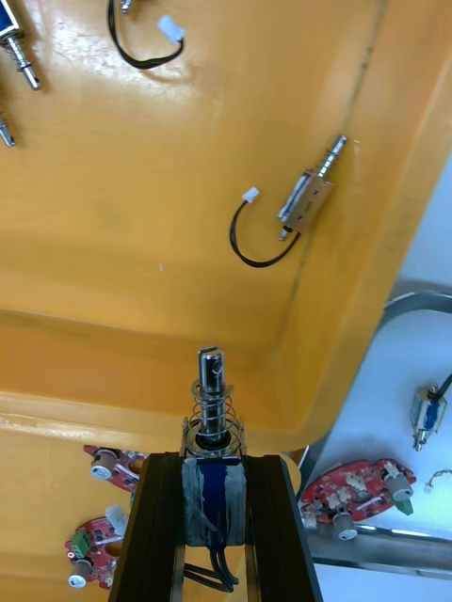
**Question:** What's the depth to the point at (x=128, y=173)? Answer in a sentence.
**Answer:** Relative to the camera, the point at (x=128, y=173) sits at a depth of 20.0 cm.

**Question:** What's the depth to the point at (x=43, y=517)? Answer in a sentence.
**Answer:** Relative to the camera, the point at (x=43, y=517) sits at a depth of 32.2 cm.

**Question:** What's the depth to the point at (x=57, y=514)? Answer in a sentence.
**Answer:** Relative to the camera, the point at (x=57, y=514) sits at a depth of 32.0 cm.

**Question:** What's the depth to the point at (x=37, y=293)? Answer in a sentence.
**Answer:** Relative to the camera, the point at (x=37, y=293) sits at a depth of 23.0 cm.

**Question:** What's the depth to the point at (x=362, y=218)? Answer in a sentence.
**Answer:** Relative to the camera, the point at (x=362, y=218) sits at a depth of 16.3 cm.

**Question:** What's the depth to the point at (x=285, y=324)? Answer in a sentence.
**Answer:** Relative to the camera, the point at (x=285, y=324) sits at a depth of 24.0 cm.

**Question:** From the camera, how far is the point at (x=338, y=304)? Answer in a sentence.
**Answer:** Relative to the camera, the point at (x=338, y=304) sits at a depth of 17.2 cm.

